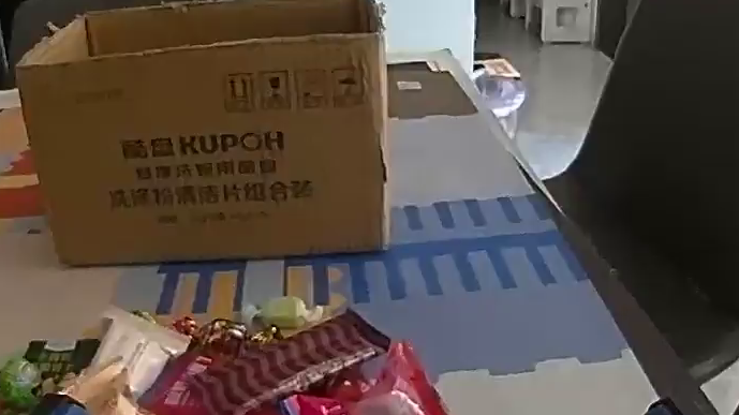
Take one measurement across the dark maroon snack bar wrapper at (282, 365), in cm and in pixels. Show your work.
Physical size ≈ 9.3 cm
Edge pixels: (203, 399), (373, 328)
Size in the image = √((373 - 203)² + (399 - 328)²) = 184 px
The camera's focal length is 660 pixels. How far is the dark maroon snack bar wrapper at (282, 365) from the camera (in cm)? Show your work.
Distance from the camera = focal length · physical size / size in the image = 660 · 9.3 / 184 = 33.4 cm
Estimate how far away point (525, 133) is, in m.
2.58
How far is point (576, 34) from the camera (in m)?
3.69
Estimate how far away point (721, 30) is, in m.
0.74
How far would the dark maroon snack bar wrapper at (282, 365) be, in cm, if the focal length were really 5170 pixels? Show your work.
Distance from the camera = focal length · physical size / size in the image = 5170 · 9.3 / 184 = 261.3 cm
